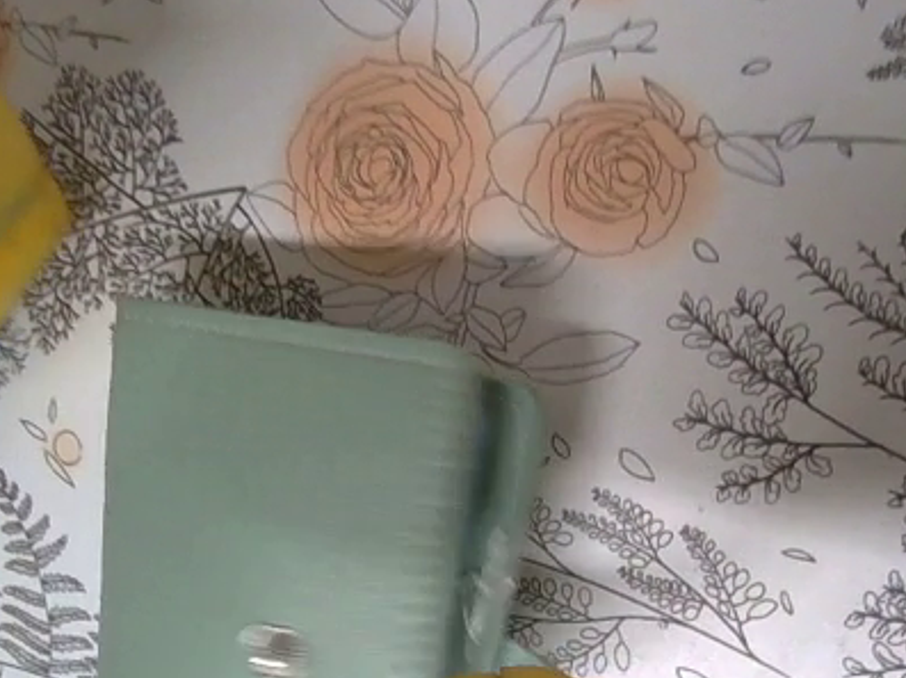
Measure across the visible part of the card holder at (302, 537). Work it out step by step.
Physical size: about 7.0 cm
Edge pixels: (100, 585), (506, 615)
Apparent size = sqrt((506 - 100)^2 + (615 - 585)^2) = 407 px
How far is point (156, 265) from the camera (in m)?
0.178
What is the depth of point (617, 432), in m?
0.150
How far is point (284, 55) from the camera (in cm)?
16.6
